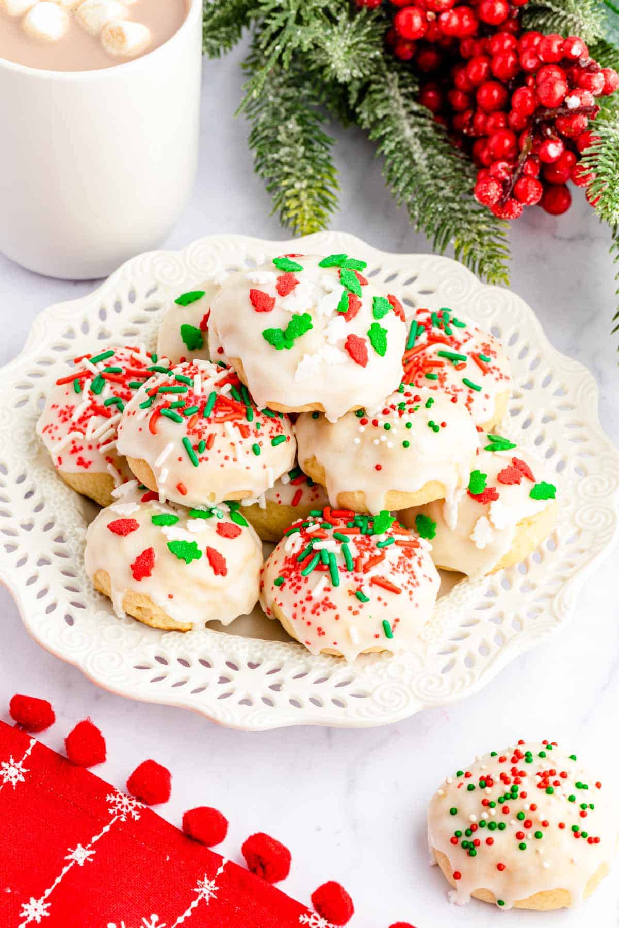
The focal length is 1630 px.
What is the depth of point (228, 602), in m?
0.516
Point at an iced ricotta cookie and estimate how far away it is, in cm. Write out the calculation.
Pixel: (311, 334)
Endpoints: (212, 302), (400, 362)
Size in the image = √((400 − 212)² + (362 − 302)²) = 197 px
Actual size ≈ 6.2 cm
Distance from the camera = focal length × actual size / size in the image = 1630 × 6.2 / 197 = 51.3 cm
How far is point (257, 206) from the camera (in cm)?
66.9
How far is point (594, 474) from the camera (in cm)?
55.4
